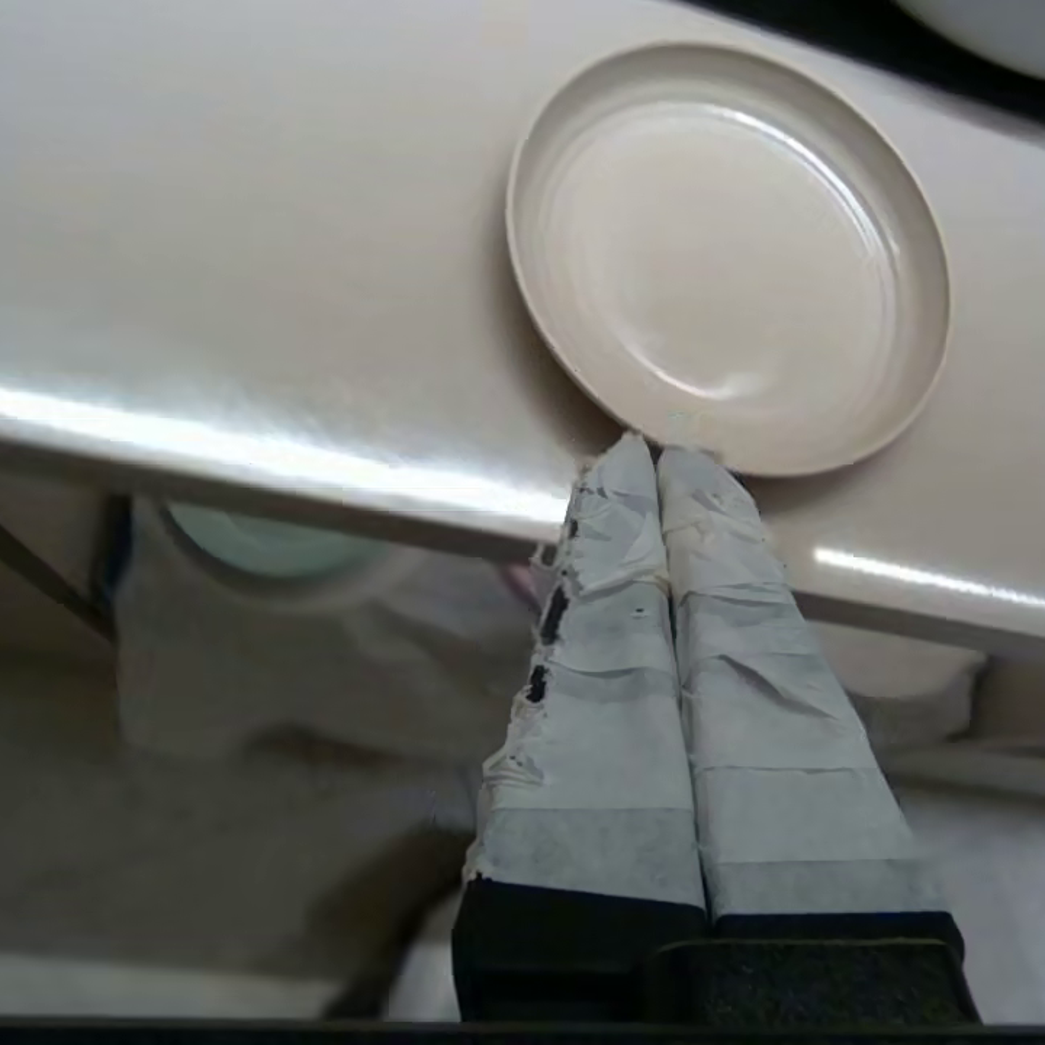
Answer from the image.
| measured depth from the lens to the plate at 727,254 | 40.8 cm |
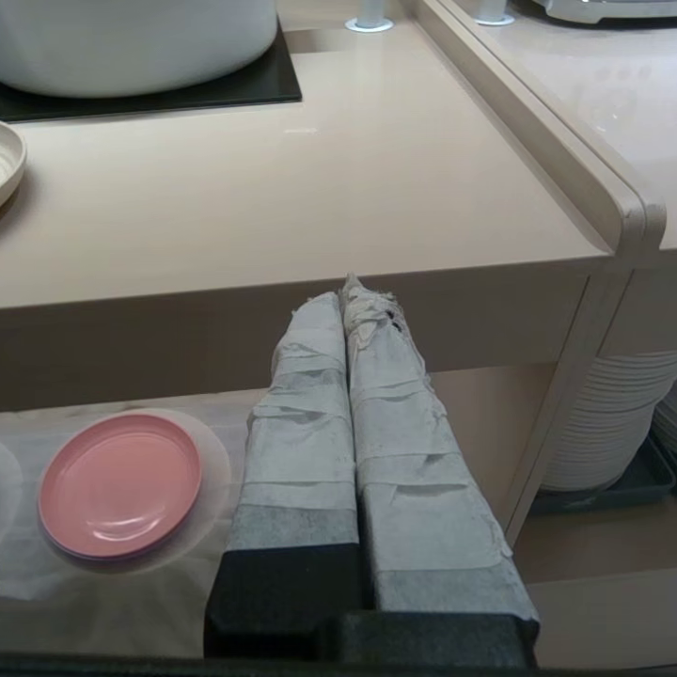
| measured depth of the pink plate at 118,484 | 73.0 cm |
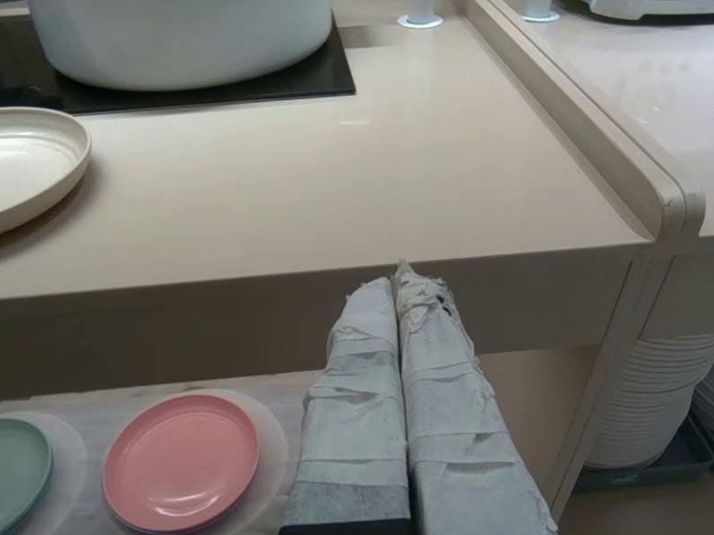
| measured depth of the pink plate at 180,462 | 73.0 cm |
